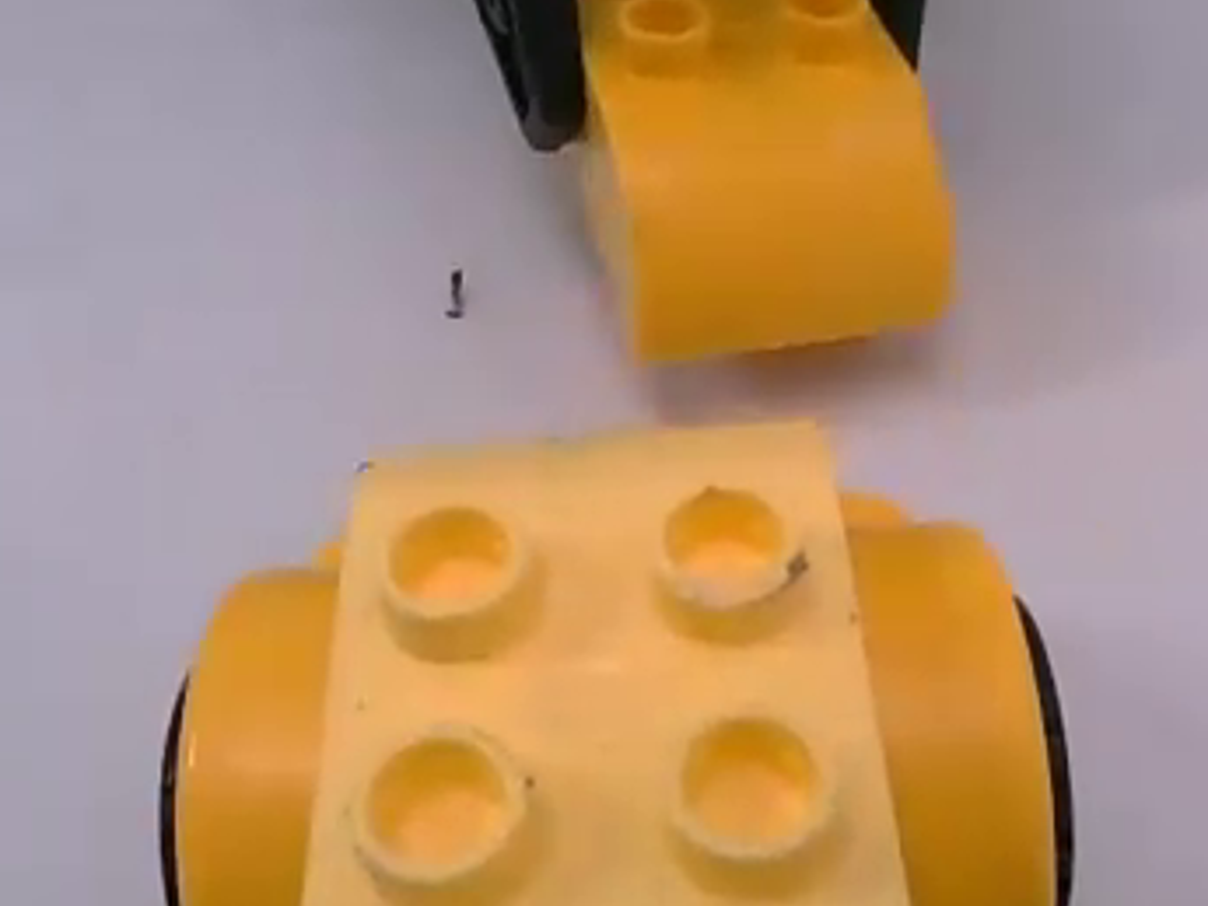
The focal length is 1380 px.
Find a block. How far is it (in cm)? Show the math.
Pixel: (604, 753)
Edge pixels: (327, 721), (865, 685)
Size in pixels = sqrt((865 - 327)**2 + (721 - 685)**2) = 539 px
Physical size ~ 3.1 cm
Distance from the camera = focal length * physical size / size in pixels = 1380 * 3.1 / 539 = 7.9 cm
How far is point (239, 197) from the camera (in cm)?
17.6
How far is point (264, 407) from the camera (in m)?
0.151
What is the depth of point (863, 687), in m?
0.078
